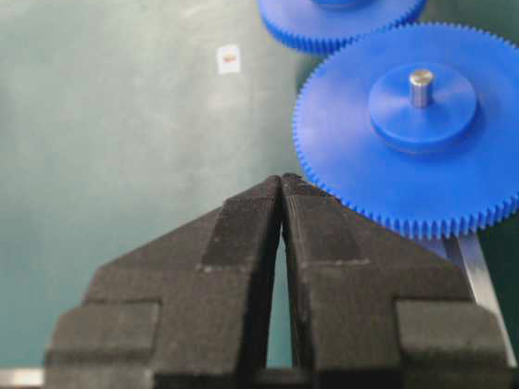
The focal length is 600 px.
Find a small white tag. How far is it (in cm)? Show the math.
Position in the image: (227, 55)
Opposite edges: (217, 60), (240, 58)
Apparent size = sqrt((240 - 217)^2 + (60 - 58)^2) = 23 px
Actual size ≈ 1.8 cm
Depth = focal length * actual size / apparent size = 600 * 1.8 / 23 = 47.0 cm
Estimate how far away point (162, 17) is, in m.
0.515
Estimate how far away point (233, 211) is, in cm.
12.3
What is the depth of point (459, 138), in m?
0.323
